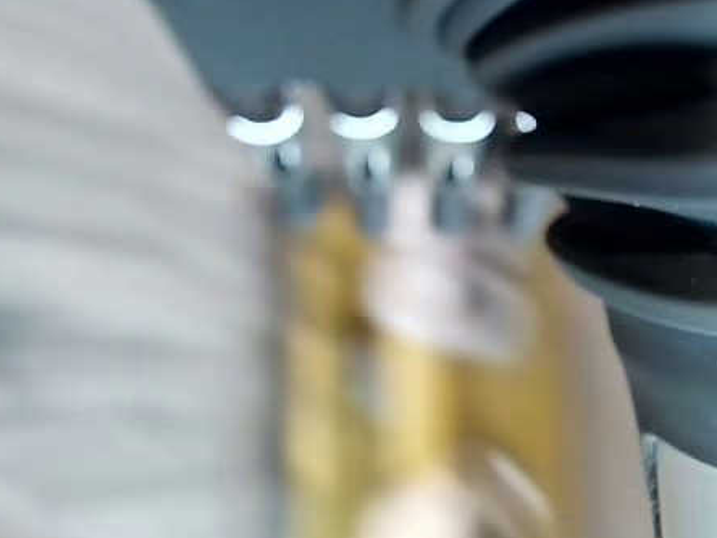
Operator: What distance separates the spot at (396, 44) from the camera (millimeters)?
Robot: approx. 79 millimeters
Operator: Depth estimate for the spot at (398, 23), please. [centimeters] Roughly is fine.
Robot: approx. 7 centimeters
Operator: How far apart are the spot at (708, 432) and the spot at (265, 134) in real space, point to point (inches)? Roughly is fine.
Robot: approx. 4 inches
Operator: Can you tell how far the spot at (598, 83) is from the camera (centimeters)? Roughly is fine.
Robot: approx. 7 centimeters
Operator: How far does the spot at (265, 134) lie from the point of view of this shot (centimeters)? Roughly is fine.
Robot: approx. 12 centimeters
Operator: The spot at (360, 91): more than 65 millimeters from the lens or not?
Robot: yes
